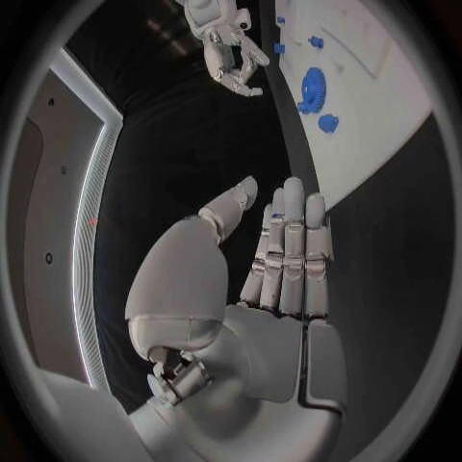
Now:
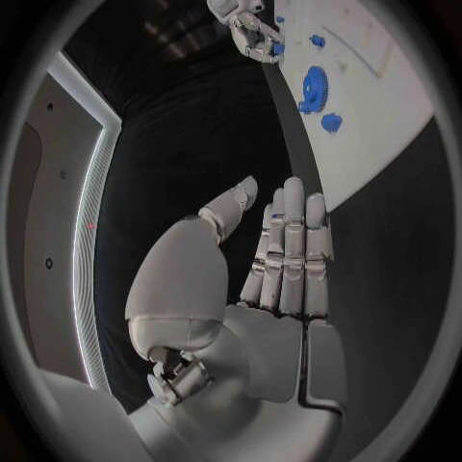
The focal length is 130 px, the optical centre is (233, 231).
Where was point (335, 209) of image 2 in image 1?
[332, 207]
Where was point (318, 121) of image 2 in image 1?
[316, 122]
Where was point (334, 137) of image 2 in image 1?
[331, 137]
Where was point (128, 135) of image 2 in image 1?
[129, 132]
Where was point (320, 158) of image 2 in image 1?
[318, 158]
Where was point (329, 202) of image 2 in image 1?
[328, 202]
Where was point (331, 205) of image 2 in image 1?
[329, 204]
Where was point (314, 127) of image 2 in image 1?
[312, 128]
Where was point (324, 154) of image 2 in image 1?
[322, 154]
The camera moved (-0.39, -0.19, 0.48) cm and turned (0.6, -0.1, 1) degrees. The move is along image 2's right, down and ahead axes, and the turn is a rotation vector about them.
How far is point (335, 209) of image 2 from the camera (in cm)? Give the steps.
In image 1: (332, 207)
Lens distortion: too large to triangulate
Estimated depth ≈ 15.5 cm
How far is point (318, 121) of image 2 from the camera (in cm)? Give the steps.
In image 1: (316, 122)
Lens distortion: too large to triangulate
Estimated depth ≈ 15.6 cm
